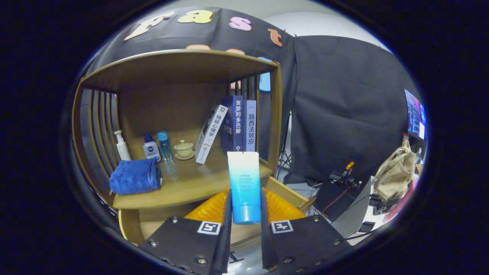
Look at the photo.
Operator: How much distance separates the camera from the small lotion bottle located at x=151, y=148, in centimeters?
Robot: The distance between the lens and the small lotion bottle located at x=151, y=148 is 38.8 centimeters.
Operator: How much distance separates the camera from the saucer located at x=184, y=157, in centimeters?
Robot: The distance between the lens and the saucer located at x=184, y=157 is 44.9 centimeters.
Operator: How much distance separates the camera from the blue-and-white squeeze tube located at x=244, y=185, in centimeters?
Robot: The distance between the lens and the blue-and-white squeeze tube located at x=244, y=185 is 13.1 centimeters.
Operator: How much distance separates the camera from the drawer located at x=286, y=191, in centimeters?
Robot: The distance between the lens and the drawer located at x=286, y=191 is 32.8 centimeters.
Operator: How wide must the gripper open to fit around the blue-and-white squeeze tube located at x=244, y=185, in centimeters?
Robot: The physical width of the blue-and-white squeeze tube located at x=244, y=185 comes out to 3.4 centimeters.
